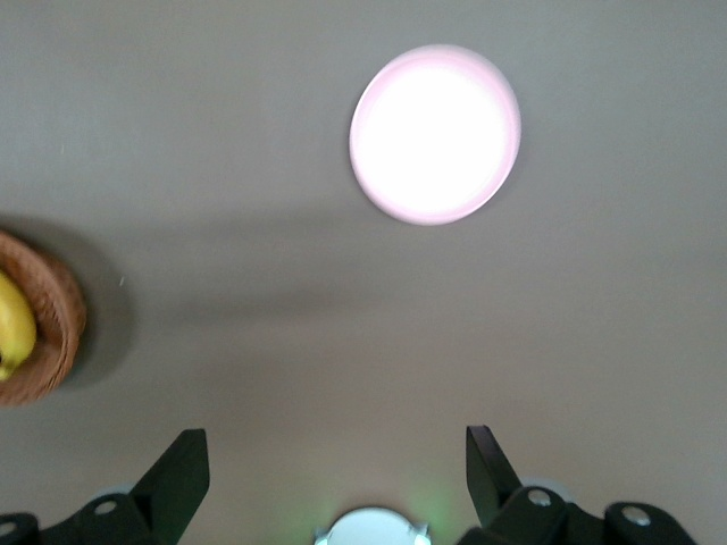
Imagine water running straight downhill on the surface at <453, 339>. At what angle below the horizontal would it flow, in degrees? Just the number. 0
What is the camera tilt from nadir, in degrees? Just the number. 15
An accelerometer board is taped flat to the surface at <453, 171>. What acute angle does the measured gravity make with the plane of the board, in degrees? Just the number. 87
